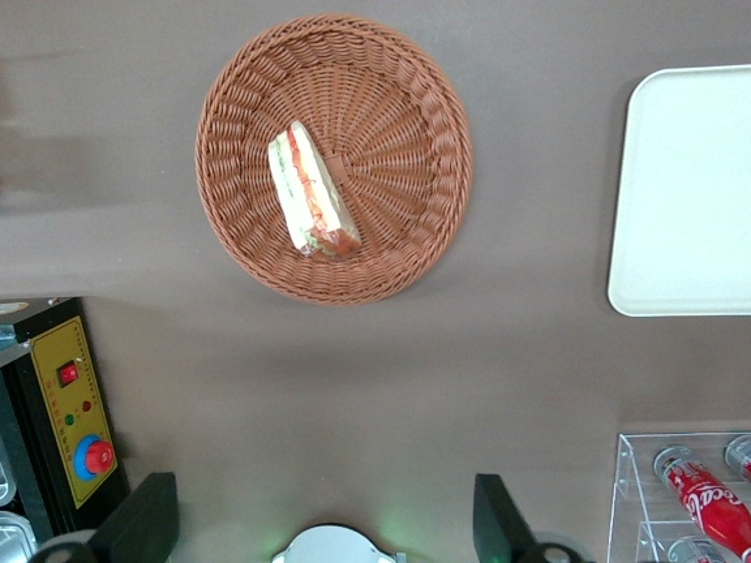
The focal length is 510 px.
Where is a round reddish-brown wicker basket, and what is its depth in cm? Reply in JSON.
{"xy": [402, 129], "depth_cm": 55.6}
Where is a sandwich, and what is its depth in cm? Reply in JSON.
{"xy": [312, 188], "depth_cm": 50.8}
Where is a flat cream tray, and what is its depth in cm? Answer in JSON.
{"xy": [702, 183], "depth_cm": 54.9}
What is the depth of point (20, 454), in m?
0.589
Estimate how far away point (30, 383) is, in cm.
57.6
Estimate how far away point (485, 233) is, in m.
0.590
